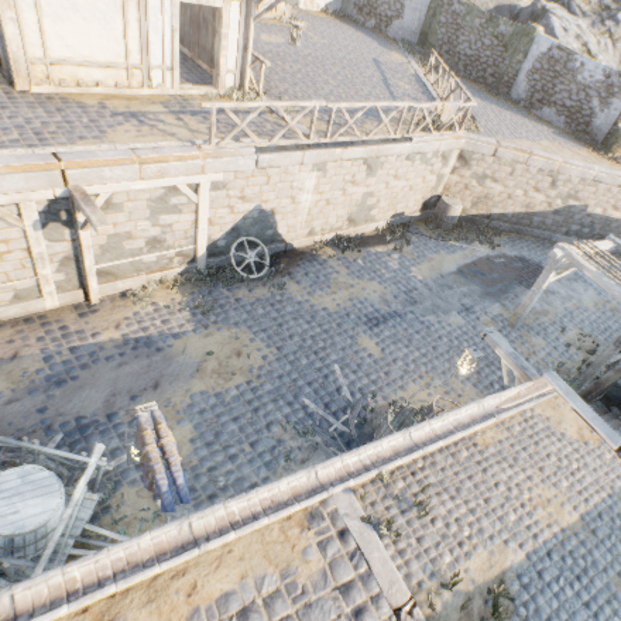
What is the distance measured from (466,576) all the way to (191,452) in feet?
19.0

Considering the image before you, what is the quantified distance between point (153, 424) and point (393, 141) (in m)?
12.0

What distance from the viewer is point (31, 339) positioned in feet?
33.9

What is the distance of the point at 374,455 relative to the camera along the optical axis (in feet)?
19.0

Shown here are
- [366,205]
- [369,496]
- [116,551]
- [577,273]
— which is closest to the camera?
[116,551]

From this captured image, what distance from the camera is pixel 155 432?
586 cm

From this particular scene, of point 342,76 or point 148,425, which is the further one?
point 342,76

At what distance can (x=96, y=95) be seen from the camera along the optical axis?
12.2 metres

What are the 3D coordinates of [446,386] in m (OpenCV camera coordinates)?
(3.66, 2.03, 11.58)

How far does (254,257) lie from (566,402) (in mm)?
9522

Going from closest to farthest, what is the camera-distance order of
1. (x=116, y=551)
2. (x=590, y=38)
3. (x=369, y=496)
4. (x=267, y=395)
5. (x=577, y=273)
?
(x=116, y=551) → (x=369, y=496) → (x=267, y=395) → (x=577, y=273) → (x=590, y=38)

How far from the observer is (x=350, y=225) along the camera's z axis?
15.9m

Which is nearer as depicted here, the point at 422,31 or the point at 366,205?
the point at 366,205

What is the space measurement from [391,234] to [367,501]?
12.9m

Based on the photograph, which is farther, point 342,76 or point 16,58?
point 342,76

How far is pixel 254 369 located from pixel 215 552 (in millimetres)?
6292

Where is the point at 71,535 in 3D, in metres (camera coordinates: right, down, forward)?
(-3.53, 3.39, 7.00)

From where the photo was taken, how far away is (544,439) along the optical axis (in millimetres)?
6573

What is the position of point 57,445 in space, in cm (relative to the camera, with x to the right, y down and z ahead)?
(-454, 249, 865)

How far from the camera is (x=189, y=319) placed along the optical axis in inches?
458

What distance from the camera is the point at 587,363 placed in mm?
13338

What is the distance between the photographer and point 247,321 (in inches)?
472

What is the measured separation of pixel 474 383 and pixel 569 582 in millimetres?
7137
